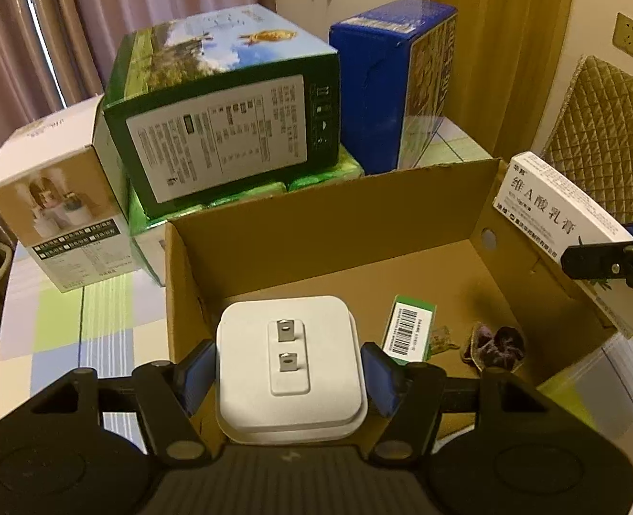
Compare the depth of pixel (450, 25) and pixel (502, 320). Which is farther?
Pixel (450, 25).
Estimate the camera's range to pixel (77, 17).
30.3 in.
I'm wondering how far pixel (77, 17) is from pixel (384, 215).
47.1 in.
